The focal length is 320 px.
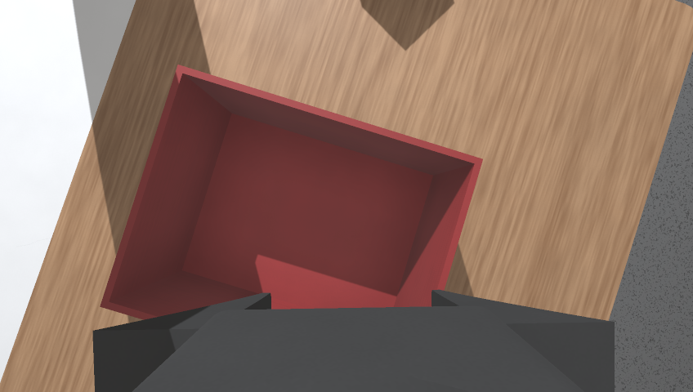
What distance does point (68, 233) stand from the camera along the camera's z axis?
230mm

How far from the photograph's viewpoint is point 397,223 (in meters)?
0.231

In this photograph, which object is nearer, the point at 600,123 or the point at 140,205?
the point at 140,205

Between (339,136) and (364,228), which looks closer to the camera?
(339,136)

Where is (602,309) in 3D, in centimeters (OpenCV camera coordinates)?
(18.7, 8.3, 23.6)

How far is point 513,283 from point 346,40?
0.216 m

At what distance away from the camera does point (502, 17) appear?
0.238 meters

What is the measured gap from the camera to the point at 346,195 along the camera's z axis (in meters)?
0.231

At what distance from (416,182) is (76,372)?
0.908 feet

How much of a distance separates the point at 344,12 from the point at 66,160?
0.745 ft

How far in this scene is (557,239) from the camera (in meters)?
0.236

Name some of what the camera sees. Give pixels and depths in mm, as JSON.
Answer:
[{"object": "bin", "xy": [285, 207], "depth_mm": 230}]

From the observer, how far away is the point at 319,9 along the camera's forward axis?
236 mm

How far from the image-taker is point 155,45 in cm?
23.4

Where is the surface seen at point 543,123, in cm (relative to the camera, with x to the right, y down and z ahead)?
(14.5, -5.3, 23.8)

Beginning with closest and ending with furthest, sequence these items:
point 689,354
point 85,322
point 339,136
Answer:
point 339,136 < point 85,322 < point 689,354

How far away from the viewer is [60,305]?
22.9 centimetres

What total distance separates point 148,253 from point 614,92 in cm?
33.2
